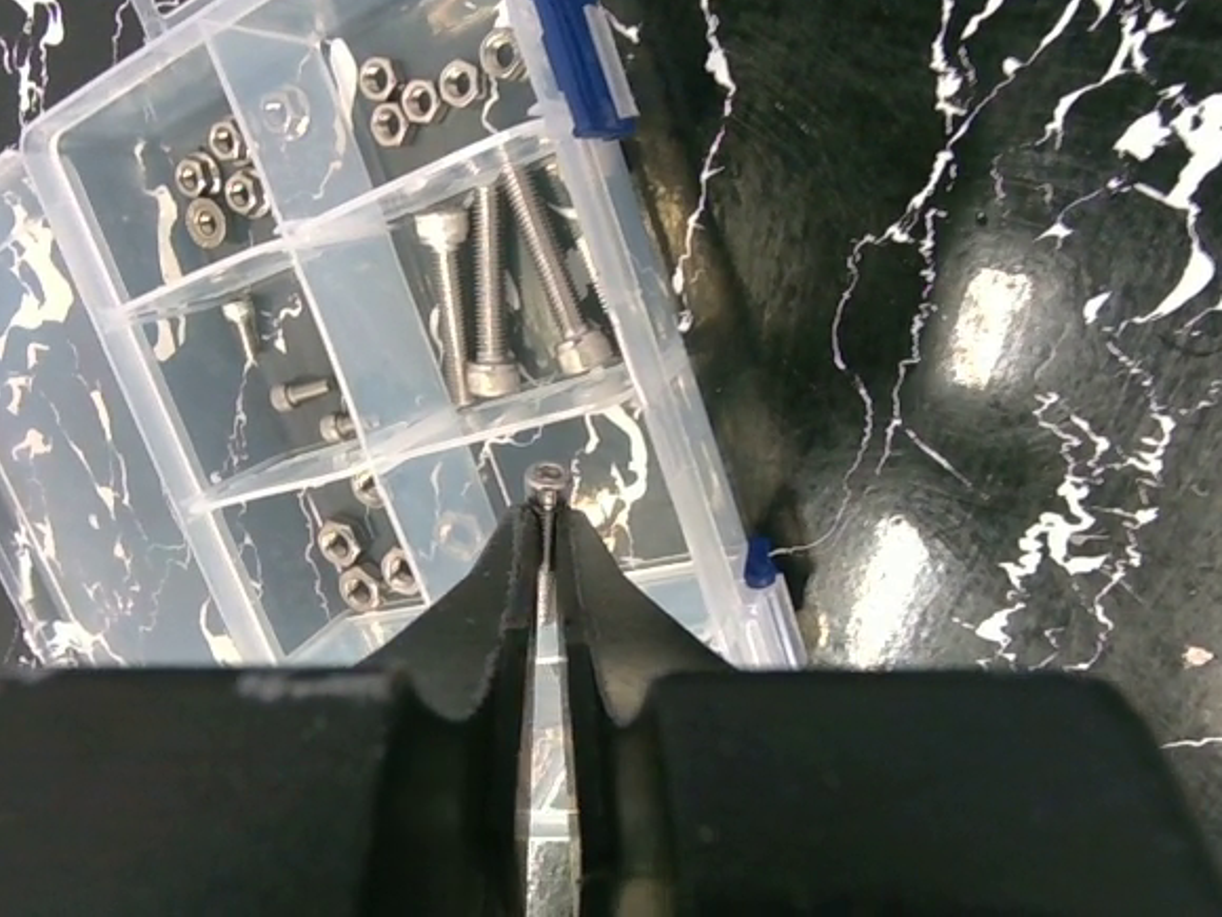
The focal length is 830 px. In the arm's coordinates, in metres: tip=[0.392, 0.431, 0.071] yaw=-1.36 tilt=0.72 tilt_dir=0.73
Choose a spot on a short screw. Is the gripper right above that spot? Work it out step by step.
Short screw: at (443, 230)
Spot straight below the gripper: (641, 444)
Offset right in the picture ≈ -0.044 m
Offset up in the picture ≈ 0.050 m
Picture right, in the arm's axes = (cos(yaw), sin(yaw)) = (cos(-1.36), sin(-1.36)) = (0.209, -0.978)
Picture up, in the arm's axes = (-sin(yaw), cos(yaw)) = (0.978, 0.209)
Move = offset right × picture right + offset up × picture up = -0.044 × (0.209, -0.978) + 0.050 × (0.978, 0.209) = (0.040, 0.053) m
New position = tip + move = (0.392, 0.431) + (0.040, 0.053) = (0.432, 0.484) m
Length of the move = √(0.040² + 0.053²) = 0.066 m
Lined up (within 0.02 m)? 0.066 ≥ 0.02, so no
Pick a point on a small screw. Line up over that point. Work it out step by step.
Small screw: at (287, 395)
Spot straight below the gripper: (641, 444)
Offset right in the picture ≈ -0.100 m
Offset up in the picture ≈ 0.006 m
Picture right, in the arm's axes = (cos(yaw), sin(yaw)) = (cos(-1.36), sin(-1.36)) = (0.209, -0.978)
Picture up, in the arm's axes = (-sin(yaw), cos(yaw)) = (0.978, 0.209)
Move = offset right × picture right + offset up × picture up = -0.100 × (0.209, -0.978) + 0.006 × (0.978, 0.209) = (-0.015, 0.099) m
New position = tip + move = (0.392, 0.431) + (-0.015, 0.099) = (0.377, 0.530) m
Length of the move = √((-0.015)² + 0.099²) = 0.100 m
Lined up already (within 0.02 m)? 0.100 ≥ 0.02, so no
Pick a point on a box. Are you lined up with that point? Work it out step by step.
Box: at (161, 454)
Spot straight below the gripper: (641, 444)
Offset right in the picture ≈ -0.114 m
Offset up in the picture ≈ -0.004 m
Picture right, in the arm's axes = (cos(yaw), sin(yaw)) = (cos(-1.36), sin(-1.36)) = (0.209, -0.978)
Picture up, in the arm's axes = (-sin(yaw), cos(yaw)) = (0.978, 0.209)
Move = offset right × picture right + offset up × picture up = -0.114 × (0.209, -0.978) + (-0.004) × (0.978, 0.209) = (-0.028, 0.111) m
New position = tip + move = (0.392, 0.431) + (-0.028, 0.111) = (0.364, 0.542) m
Length of the move = √((-0.028)² + 0.111²) = 0.114 m
Lined up (within 0.02 m)? 0.114 ≥ 0.02, so no
